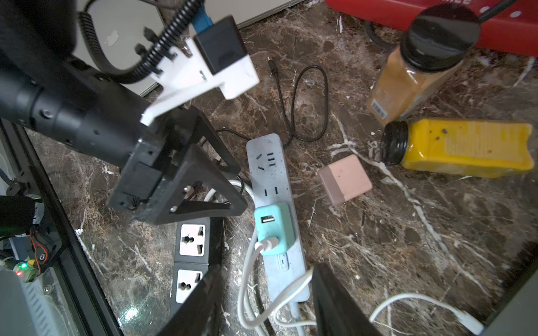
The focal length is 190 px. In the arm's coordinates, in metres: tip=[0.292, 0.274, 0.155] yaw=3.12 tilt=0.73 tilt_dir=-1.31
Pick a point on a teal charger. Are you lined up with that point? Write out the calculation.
Teal charger: pixel (273, 229)
Spot straight below the gripper: (288, 250)
Gap right in the picture ≈ -0.012 m
Gap up in the picture ≈ 0.016 m
Picture right, in the arm's axes = (cos(yaw), sin(yaw)) = (cos(3.12), sin(3.12)) = (-1.000, 0.022)
Picture up, in the arm's axes = (-sin(yaw), cos(yaw)) = (-0.022, -1.000)
Move = gap right × picture right + gap up × picture up = -0.012 × (-1.000, 0.022) + 0.016 × (-0.022, -1.000) = (0.012, -0.016) m
Goal = tip + move = (0.292, 0.274) + (0.012, -0.016) = (0.304, 0.258) m
Distance to move = √(0.012² + (-0.016)²) = 0.02000 m
Lined up (within 0.02 m)? 0.02000 ≥ 0.02, so no
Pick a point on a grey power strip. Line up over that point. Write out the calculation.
Grey power strip: pixel (268, 162)
Spot straight below the gripper: (288, 250)
Gap right in the picture ≈ -0.029 m
Gap up in the picture ≈ 0.084 m
Picture right, in the arm's axes = (cos(yaw), sin(yaw)) = (cos(3.12), sin(3.12)) = (-1.000, 0.022)
Picture up, in the arm's axes = (-sin(yaw), cos(yaw)) = (-0.022, -1.000)
Move = gap right × picture right + gap up × picture up = -0.029 × (-1.000, 0.022) + 0.084 × (-0.022, -1.000) = (0.027, -0.085) m
Goal = tip + move = (0.292, 0.274) + (0.027, -0.085) = (0.319, 0.189) m
Distance to move = √(0.027² + (-0.085)²) = 0.089 m
Lined up already (within 0.02 m)? 0.089 ≥ 0.02, so no
